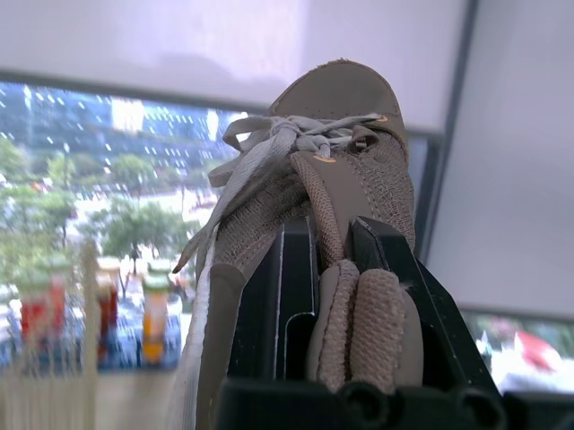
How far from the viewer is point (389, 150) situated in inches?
5.51

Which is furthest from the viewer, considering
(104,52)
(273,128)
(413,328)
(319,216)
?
(104,52)

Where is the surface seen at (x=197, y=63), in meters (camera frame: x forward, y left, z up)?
(0.825, 0.207, 0.364)

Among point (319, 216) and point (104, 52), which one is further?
point (104, 52)

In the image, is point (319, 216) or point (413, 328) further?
point (319, 216)

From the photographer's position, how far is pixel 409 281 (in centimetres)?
6.8

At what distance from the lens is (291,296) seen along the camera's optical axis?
0.212 feet

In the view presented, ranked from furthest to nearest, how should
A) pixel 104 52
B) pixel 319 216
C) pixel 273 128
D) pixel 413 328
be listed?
pixel 104 52 → pixel 273 128 → pixel 319 216 → pixel 413 328

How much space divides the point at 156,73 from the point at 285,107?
30.72 inches

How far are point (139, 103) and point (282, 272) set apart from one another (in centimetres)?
88.7

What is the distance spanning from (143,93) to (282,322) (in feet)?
2.936

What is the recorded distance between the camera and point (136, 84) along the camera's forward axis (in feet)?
2.662

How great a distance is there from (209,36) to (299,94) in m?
0.771

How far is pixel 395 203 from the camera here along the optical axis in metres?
0.123

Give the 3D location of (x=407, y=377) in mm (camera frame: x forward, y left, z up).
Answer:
(58, -20, -26)

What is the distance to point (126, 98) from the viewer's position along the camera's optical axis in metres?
0.823

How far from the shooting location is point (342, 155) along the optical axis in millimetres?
129

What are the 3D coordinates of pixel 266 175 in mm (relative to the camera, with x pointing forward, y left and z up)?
(122, 7, 15)

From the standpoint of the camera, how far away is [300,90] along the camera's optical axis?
16.1 cm

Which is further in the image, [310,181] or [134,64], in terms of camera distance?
[134,64]

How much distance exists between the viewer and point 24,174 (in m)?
0.842

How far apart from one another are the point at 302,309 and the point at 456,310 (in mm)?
28
